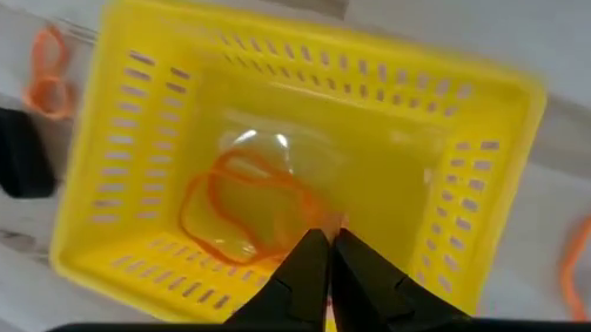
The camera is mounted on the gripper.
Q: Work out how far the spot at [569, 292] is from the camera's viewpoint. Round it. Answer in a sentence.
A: The camera is separated from the spot at [569, 292] by 0.15 m.
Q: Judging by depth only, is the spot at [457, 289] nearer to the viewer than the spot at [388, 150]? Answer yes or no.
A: yes
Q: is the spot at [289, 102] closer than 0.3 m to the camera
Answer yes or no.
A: yes
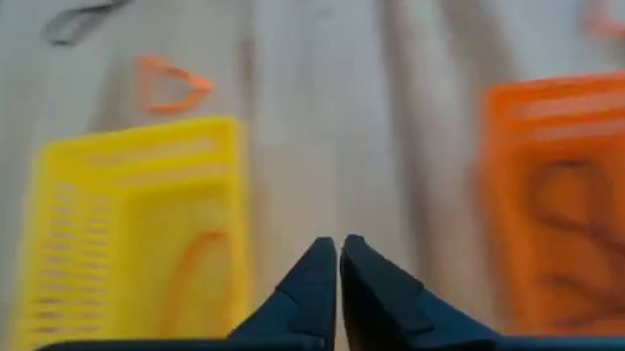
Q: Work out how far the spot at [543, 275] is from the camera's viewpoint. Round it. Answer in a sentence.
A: The camera is separated from the spot at [543, 275] by 0.22 m.
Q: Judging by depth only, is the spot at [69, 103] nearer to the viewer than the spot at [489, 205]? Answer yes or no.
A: no
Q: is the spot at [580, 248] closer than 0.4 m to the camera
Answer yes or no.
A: yes
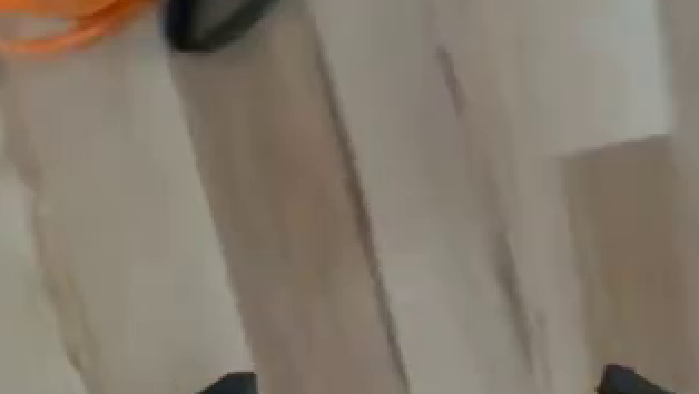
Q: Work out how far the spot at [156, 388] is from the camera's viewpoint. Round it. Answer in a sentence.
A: The camera is separated from the spot at [156, 388] by 0.21 m.
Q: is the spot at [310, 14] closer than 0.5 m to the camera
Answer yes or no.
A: yes
